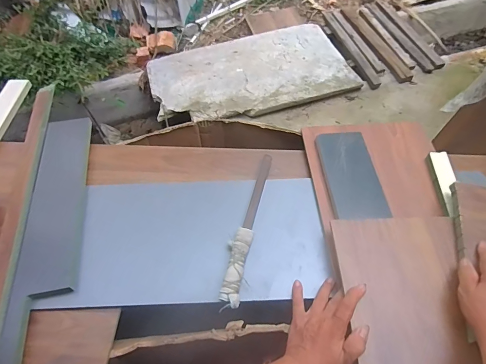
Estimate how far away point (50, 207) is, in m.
0.615
